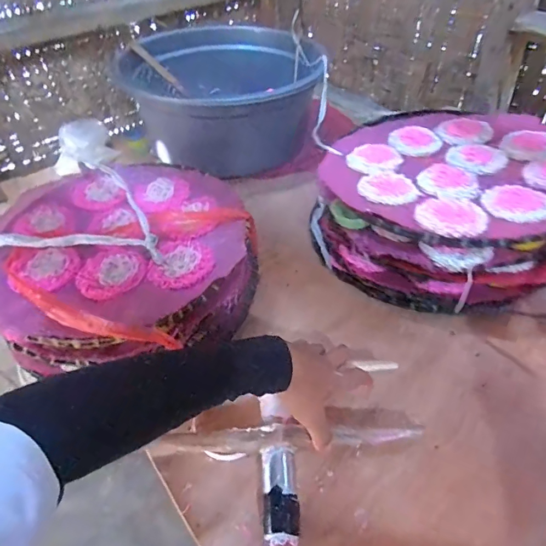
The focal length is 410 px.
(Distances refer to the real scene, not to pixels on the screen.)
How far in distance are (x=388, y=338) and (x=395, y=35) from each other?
0.818 meters

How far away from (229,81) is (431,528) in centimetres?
98.1

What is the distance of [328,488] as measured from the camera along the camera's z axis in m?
0.437

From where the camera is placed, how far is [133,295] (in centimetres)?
47.3

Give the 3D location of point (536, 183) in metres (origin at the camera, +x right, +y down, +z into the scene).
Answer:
(0.346, -0.117, 0.543)

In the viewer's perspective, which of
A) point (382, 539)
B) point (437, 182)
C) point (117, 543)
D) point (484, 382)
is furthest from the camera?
point (117, 543)

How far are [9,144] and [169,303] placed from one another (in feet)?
2.906

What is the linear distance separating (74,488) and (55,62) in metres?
1.175

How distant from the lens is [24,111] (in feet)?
3.406

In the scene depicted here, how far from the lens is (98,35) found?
3.384 feet

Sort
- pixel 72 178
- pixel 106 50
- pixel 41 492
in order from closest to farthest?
pixel 41 492
pixel 72 178
pixel 106 50

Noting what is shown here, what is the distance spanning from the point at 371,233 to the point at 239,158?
1.113 feet

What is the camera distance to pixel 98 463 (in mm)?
328

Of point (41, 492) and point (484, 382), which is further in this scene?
point (484, 382)

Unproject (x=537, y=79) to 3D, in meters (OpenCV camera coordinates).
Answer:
(0.531, -0.388, 0.829)

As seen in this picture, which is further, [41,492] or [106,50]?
[106,50]

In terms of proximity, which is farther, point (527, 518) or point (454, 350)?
point (454, 350)

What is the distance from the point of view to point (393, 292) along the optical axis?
56.4cm

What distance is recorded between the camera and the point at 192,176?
0.629 meters

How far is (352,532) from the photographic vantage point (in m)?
0.408

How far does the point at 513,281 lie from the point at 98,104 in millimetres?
1087

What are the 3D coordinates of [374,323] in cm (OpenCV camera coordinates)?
(14.2, 7.0, 57.9)

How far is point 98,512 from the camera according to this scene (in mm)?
1233
